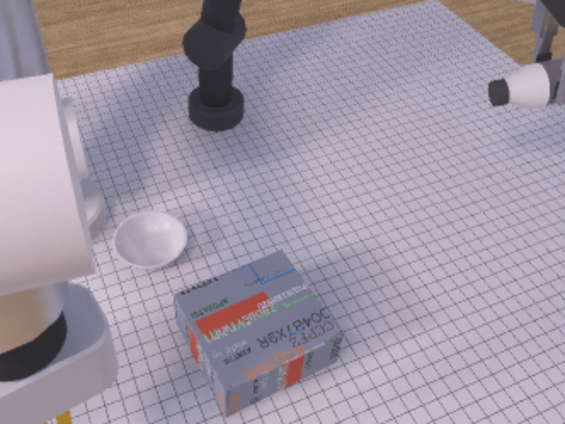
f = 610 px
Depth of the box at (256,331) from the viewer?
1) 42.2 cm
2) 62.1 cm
2
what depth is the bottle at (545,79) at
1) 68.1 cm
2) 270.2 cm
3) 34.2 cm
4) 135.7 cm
1
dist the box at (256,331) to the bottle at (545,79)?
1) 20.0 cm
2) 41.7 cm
2
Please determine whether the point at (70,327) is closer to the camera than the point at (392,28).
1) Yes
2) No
1
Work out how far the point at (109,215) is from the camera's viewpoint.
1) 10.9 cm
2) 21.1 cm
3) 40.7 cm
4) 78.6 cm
4
